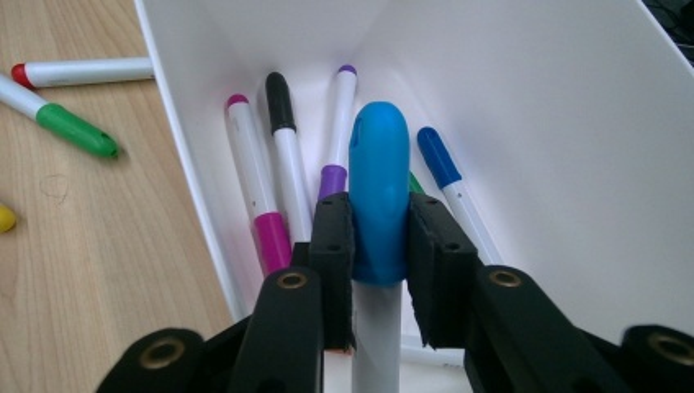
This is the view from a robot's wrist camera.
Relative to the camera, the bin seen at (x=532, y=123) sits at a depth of 0.203 m.
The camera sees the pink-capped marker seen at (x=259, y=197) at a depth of 0.226 m.
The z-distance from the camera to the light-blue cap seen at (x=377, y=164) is 0.095 m.
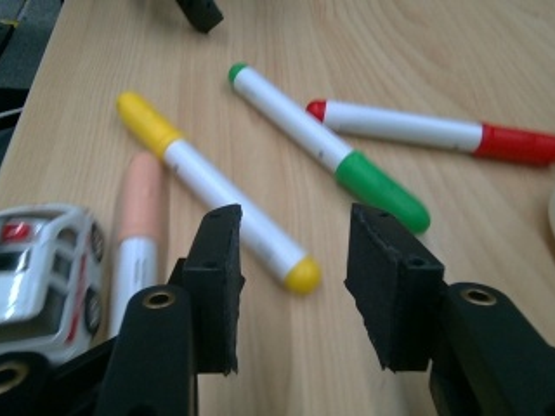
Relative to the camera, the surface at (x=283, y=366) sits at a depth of 0.136 m.
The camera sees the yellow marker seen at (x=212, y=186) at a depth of 0.160 m.
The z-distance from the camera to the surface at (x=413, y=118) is 0.195 m.
